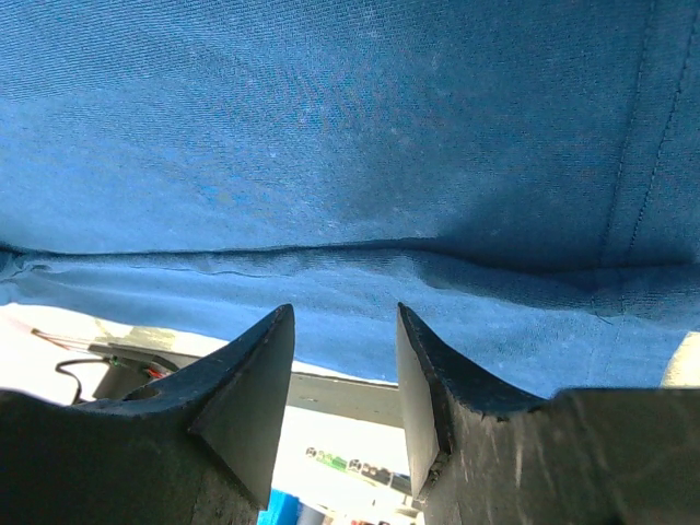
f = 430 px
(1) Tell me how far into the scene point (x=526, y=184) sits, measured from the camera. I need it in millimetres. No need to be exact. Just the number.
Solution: 112
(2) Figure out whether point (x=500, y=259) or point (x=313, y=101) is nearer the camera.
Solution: point (x=313, y=101)
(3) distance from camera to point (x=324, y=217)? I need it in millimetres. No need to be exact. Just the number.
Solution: 154
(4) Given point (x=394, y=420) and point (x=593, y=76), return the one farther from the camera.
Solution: point (x=394, y=420)
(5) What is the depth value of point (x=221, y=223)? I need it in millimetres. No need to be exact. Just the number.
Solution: 182
